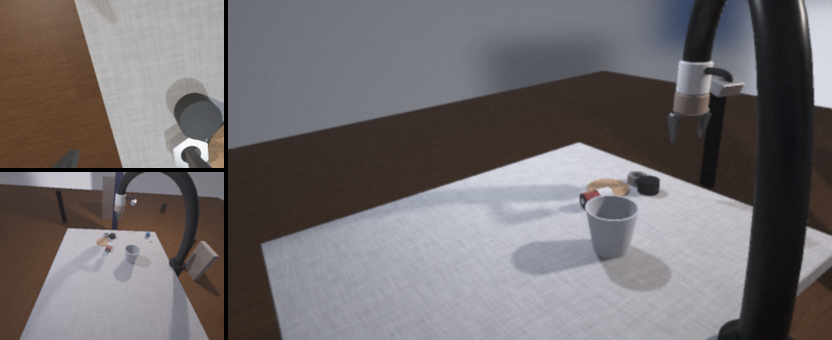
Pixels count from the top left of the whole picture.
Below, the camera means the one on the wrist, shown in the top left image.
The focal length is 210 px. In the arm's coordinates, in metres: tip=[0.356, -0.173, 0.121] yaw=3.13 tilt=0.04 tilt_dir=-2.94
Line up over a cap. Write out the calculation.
Cap: pixel (197, 116)
Where the gripper would land: (130, 95)
Error right in the image: about 0.069 m
Error up in the image: about -0.012 m
Image right, in the arm's axes = (cos(yaw), sin(yaw)) = (cos(3.13), sin(3.13)) = (-1.000, 0.012)
Image up, in the arm's axes = (-sin(yaw), cos(yaw)) = (-0.012, -1.000)
Move = error right * image right + error up * image up = 0.069 * (-1.000, 0.012) + (-0.012) * (-0.012, -1.000) = (-0.069, 0.013) m
New position = tip + move = (0.356, -0.173) + (-0.069, 0.013) = (0.287, -0.160) m
Distance to move = sqrt((-0.069)^2 + 0.013^2) = 0.070 m
Lined up to begin with (within 0.02 m)? 0.070 >= 0.02, so no
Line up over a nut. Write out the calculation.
Nut: pixel (183, 142)
Where the gripper would land: (130, 95)
Error right in the image: about 0.060 m
Error up in the image: about -0.048 m
Image right, in the arm's axes = (cos(yaw), sin(yaw)) = (cos(3.13), sin(3.13)) = (-1.000, 0.012)
Image up, in the arm's axes = (-sin(yaw), cos(yaw)) = (-0.012, -1.000)
Move = error right * image right + error up * image up = 0.060 * (-1.000, 0.012) + (-0.048) * (-0.012, -1.000) = (-0.059, 0.049) m
New position = tip + move = (0.356, -0.173) + (-0.059, 0.049) = (0.297, -0.124) m
Distance to move = sqrt((-0.059)^2 + 0.049^2) = 0.077 m
Lined up to begin with (within 0.02 m)? 0.077 >= 0.02, so no
